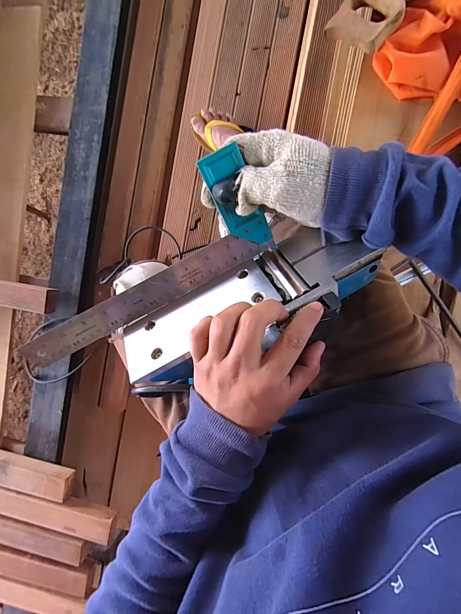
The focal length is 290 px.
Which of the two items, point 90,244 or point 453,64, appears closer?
point 453,64

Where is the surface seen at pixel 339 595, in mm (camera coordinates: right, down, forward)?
(64, 170, 173)

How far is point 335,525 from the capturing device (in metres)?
0.20

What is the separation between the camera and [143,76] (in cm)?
84.7

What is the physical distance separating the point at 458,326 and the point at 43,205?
2193mm

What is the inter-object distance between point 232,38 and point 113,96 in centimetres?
37.6

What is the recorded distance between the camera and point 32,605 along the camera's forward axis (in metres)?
0.88

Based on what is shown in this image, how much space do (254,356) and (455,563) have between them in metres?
0.16

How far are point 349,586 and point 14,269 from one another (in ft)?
3.22

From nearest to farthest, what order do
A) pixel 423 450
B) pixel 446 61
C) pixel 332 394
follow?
1. pixel 423 450
2. pixel 332 394
3. pixel 446 61

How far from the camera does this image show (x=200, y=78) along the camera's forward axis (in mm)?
821

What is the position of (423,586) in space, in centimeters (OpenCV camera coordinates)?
(10.1, 14.7, 15.5)

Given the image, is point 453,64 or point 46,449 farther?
point 46,449

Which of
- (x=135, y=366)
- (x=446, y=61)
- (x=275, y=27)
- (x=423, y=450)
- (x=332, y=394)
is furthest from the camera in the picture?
(x=275, y=27)

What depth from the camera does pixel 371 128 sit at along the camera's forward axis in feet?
1.63

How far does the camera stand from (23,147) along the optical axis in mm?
812

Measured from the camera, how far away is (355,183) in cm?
24.1

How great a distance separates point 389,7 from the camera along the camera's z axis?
447mm

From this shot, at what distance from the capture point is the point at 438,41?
44.4 cm

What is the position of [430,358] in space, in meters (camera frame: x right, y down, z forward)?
(0.238, 0.061, 0.349)

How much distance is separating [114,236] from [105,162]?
231 millimetres

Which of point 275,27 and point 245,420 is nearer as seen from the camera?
point 245,420

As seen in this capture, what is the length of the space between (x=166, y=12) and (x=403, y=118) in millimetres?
786
